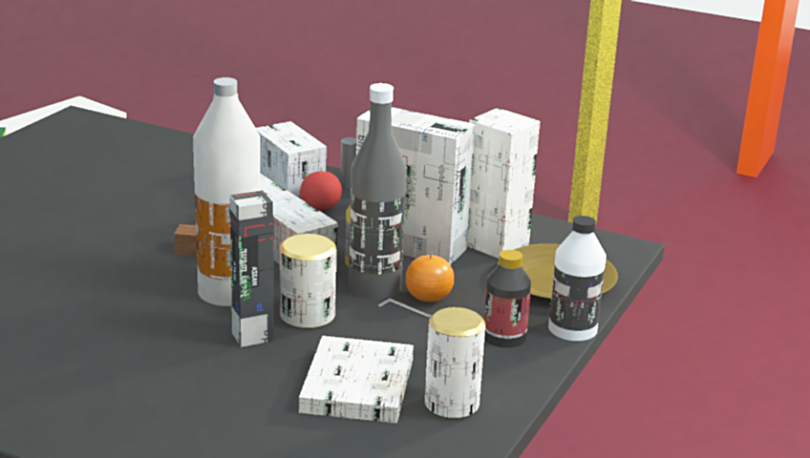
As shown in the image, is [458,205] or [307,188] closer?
[458,205]

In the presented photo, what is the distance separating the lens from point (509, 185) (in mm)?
1945

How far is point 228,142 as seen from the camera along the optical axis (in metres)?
1.74

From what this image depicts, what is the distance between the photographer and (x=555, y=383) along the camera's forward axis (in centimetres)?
169.0

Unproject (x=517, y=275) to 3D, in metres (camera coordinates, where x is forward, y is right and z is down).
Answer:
(1.731, 0.146, 0.060)

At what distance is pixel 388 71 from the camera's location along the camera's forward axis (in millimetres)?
5384

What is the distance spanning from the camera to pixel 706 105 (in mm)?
5163

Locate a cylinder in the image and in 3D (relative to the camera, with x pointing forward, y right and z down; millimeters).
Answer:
(347,160), at (2184, -95, -112)

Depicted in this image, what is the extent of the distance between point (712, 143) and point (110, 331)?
11.213ft

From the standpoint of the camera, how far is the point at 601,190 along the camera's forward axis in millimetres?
4386

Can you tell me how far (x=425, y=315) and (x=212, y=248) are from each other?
304 mm

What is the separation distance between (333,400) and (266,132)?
2.378ft

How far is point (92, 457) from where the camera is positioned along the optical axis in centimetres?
150.9

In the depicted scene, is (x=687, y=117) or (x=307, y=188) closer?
(x=307, y=188)

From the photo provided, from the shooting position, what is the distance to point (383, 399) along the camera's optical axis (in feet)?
5.24

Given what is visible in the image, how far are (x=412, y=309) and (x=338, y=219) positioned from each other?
30.8cm

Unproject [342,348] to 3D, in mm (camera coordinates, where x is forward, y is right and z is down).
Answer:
(1700, -80, 153)
